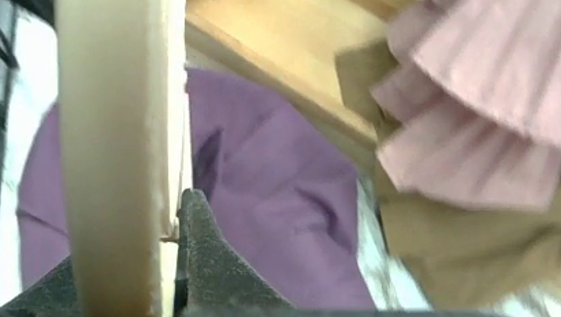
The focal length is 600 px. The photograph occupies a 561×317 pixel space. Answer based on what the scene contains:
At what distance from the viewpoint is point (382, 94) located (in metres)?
0.471

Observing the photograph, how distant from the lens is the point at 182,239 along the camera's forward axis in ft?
0.344

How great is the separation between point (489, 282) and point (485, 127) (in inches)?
6.92

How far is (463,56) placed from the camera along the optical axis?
355mm

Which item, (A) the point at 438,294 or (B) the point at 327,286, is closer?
(B) the point at 327,286

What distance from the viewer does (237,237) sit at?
487mm

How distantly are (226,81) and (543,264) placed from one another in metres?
0.310

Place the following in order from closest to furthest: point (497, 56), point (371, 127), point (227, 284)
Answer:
point (227, 284) → point (497, 56) → point (371, 127)

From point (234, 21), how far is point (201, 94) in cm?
17.2

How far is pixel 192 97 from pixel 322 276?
0.652 ft

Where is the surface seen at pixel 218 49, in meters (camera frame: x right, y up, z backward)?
(-0.065, 0.113, -0.607)

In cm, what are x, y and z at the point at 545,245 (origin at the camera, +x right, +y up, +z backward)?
(21.0, -6.9, -51.9)

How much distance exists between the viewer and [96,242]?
0.060m

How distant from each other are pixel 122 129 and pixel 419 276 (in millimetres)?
512

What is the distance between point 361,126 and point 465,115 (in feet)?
0.617

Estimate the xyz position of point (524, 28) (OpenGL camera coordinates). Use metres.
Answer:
(0.127, 0.070, -0.332)

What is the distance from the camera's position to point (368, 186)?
0.595m

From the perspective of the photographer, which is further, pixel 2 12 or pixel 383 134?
pixel 2 12

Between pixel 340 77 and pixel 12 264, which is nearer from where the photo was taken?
pixel 12 264

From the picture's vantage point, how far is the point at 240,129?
1.809 feet

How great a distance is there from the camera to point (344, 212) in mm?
530

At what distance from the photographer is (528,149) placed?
423 mm

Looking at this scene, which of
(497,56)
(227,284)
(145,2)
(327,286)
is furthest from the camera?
(327,286)
